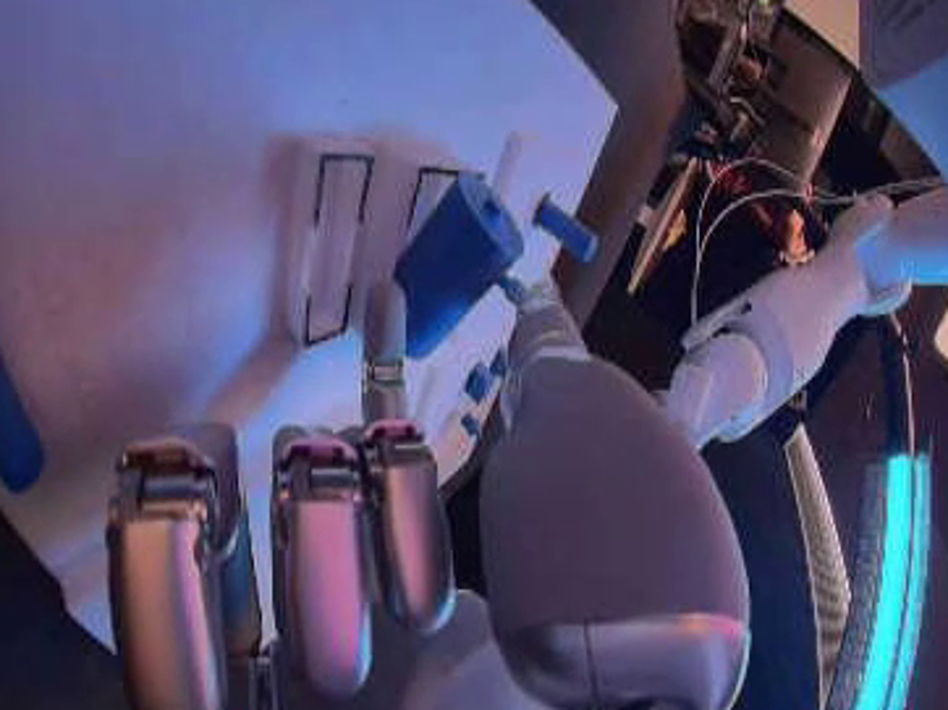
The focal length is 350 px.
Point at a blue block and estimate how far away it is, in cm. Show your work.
Location: (456, 265)
Edges: (411, 239), (484, 296)
Size in pixels = sqrt((484 - 411)^2 + (296 - 239)^2) = 93 px
Real size: about 3.0 cm
Distance = focal length * real size / size in pixels = 350 * 3.0 / 93 = 11.3 cm
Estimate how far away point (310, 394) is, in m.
0.149
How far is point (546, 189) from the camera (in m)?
0.217
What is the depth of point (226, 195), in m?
0.078
